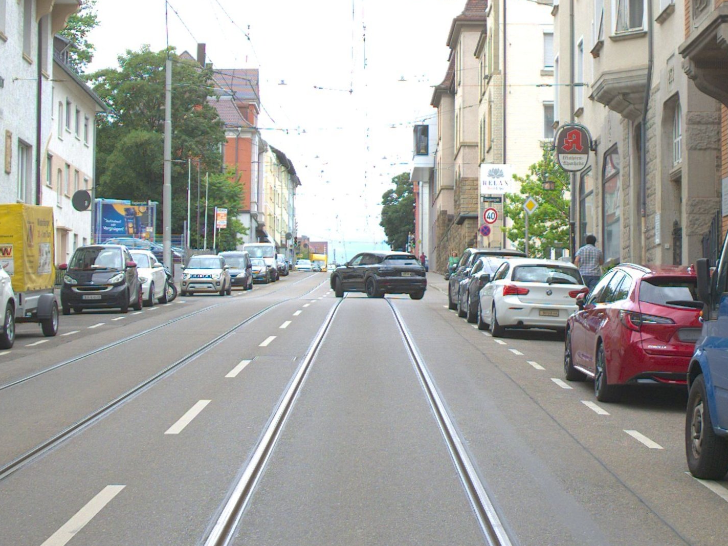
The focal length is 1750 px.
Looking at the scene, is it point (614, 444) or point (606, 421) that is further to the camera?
point (606, 421)

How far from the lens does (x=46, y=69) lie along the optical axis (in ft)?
158

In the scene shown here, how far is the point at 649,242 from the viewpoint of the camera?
38.0 m

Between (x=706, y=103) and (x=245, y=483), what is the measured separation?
21.8m

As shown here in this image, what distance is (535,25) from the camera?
3117 inches

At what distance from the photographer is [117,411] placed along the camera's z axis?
632 inches

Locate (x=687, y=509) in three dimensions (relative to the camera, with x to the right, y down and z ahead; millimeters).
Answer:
(1940, 1413, 10505)

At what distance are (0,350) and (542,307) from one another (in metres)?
9.74

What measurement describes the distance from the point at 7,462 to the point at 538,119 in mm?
67985

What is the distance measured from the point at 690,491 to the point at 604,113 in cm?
3455

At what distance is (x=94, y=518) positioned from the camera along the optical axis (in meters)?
9.85

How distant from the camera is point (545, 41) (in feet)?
260

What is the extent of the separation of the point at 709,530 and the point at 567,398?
8689 mm

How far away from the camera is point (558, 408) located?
17.1 meters

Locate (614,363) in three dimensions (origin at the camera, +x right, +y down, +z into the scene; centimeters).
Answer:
(264, 94, 1844)

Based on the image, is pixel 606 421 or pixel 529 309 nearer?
pixel 606 421

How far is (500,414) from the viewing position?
16.2m

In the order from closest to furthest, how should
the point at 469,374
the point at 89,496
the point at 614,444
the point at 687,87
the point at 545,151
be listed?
1. the point at 89,496
2. the point at 614,444
3. the point at 469,374
4. the point at 687,87
5. the point at 545,151

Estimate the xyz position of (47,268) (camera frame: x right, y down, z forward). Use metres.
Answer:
(-5.09, -0.07, 28.24)

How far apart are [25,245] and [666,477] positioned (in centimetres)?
1744

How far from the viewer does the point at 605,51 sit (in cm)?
4495

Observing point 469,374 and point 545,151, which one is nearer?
point 469,374

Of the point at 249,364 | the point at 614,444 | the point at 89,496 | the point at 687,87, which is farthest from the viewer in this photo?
the point at 687,87
